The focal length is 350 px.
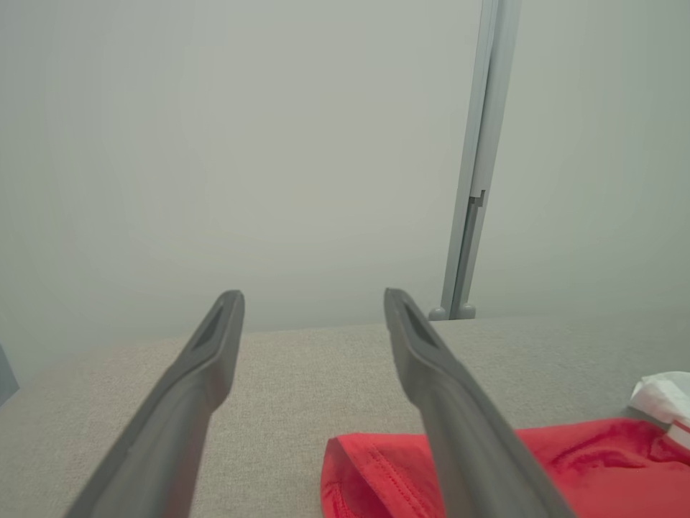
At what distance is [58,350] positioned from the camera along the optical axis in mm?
672

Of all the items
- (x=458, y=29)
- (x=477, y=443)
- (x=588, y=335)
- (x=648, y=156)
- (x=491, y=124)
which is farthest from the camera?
(x=648, y=156)

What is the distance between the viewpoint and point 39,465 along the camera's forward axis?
0.256 meters

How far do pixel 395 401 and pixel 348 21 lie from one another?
594 millimetres

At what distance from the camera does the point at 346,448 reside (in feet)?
0.739

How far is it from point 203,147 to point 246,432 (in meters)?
0.501

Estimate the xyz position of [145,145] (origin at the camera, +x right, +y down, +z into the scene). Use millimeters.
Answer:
(-346, -197, 592)

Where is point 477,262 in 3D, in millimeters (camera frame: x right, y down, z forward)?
(297, 8, 817)

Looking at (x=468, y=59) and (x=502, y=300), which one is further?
(x=502, y=300)

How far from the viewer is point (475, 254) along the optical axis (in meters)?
0.809

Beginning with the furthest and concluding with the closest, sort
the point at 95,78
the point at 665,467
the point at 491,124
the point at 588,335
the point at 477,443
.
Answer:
the point at 491,124 → the point at 95,78 → the point at 588,335 → the point at 665,467 → the point at 477,443

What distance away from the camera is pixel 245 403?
0.329m

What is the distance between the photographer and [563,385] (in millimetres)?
368

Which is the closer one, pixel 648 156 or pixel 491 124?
pixel 491 124

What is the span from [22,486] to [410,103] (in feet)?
2.387

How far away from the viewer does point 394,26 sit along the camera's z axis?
0.616m

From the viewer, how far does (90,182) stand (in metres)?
0.591

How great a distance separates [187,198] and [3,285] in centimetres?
39.8

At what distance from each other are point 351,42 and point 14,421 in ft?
2.279

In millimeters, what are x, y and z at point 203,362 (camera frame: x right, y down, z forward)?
(-30, 22, 72)

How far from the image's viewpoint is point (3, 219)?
0.575m

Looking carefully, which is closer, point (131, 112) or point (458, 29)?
point (131, 112)

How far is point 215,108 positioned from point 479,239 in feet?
1.940
